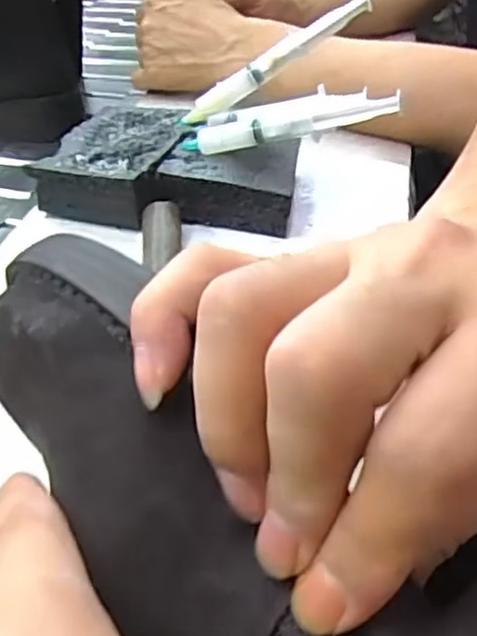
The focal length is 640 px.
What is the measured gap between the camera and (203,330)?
0.459ft

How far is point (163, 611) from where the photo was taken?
140mm

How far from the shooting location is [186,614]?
14.0 cm

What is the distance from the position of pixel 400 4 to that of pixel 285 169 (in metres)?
0.502

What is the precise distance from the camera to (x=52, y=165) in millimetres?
416

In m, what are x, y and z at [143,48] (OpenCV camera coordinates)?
(-0.089, -0.249, 0.606)

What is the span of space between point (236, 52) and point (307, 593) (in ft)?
1.680

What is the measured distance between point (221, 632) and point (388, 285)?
8.4 centimetres

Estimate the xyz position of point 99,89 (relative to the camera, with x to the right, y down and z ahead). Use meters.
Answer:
(-0.175, -0.286, 0.816)

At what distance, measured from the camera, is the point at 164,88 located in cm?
61.6

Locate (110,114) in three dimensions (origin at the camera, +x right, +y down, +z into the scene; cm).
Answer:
(-9.7, -15.3, 48.9)

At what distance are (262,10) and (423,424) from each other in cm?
66.0

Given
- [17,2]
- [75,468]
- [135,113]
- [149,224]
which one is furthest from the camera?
[17,2]

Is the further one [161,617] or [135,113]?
[135,113]

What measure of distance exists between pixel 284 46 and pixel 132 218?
0.165m

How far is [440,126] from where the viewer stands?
0.540 meters

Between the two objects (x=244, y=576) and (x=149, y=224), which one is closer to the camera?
(x=244, y=576)

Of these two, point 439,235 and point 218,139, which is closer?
point 439,235

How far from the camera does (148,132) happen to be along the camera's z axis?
0.472 meters

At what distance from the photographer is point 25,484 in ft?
0.535

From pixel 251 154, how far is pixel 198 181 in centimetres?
4.9

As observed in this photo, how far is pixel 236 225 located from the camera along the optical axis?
41.7 cm

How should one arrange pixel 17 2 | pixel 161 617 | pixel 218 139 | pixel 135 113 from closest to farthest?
pixel 161 617 → pixel 218 139 → pixel 135 113 → pixel 17 2
